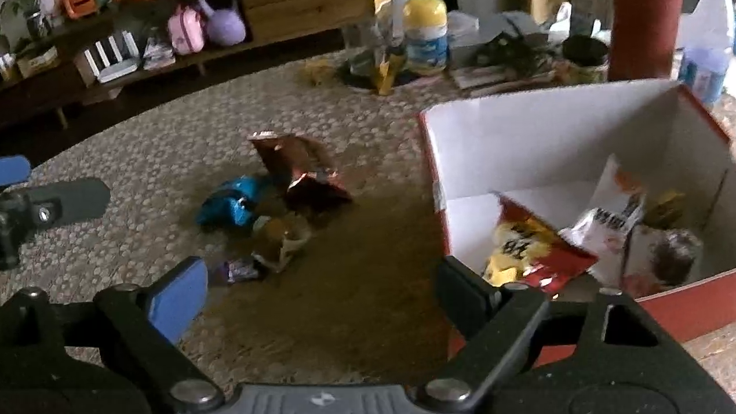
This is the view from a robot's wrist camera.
- Which way across the photo must the yellow-lidded jar be dragged so that it reaches the small dark wrapper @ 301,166? Pick right or left.
[1] left
[2] right
- 1
- In this gripper camera view, is the small dark wrapper too wide to fit between fingers that open to 0.031 m?
[1] Yes
[2] No
- 1
- Tell me whether the small dark wrapper has to head closer to the camera or farther from the camera to reach the red-yellow chip bag @ 529,253.
[1] closer
[2] farther
- 1
